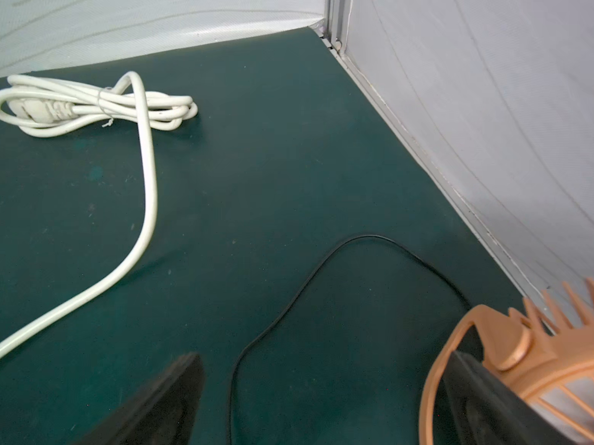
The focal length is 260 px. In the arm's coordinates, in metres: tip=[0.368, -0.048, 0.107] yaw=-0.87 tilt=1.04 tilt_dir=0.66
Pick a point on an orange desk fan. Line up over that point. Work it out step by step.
Orange desk fan: at (539, 357)
Where the gripper would land: (306, 386)
Gap right in the image ≈ 0.094 m
Gap up in the image ≈ 0.007 m
Image right, in the arm's axes = (cos(yaw), sin(yaw)) = (cos(-0.87), sin(-0.87)) = (0.645, -0.764)
Image up, in the arm's axes = (-sin(yaw), cos(yaw)) = (0.764, 0.645)
Move = gap right * image right + gap up * image up = 0.094 * (0.645, -0.764) + 0.007 * (0.764, 0.645) = (0.066, -0.067) m
New position = tip + move = (0.368, -0.048) + (0.066, -0.067) = (0.434, -0.115) m
Distance to move = sqrt(0.066^2 + (-0.067)^2) = 0.094 m
Already lined up (within 0.02 m)? 0.094 >= 0.02, so no
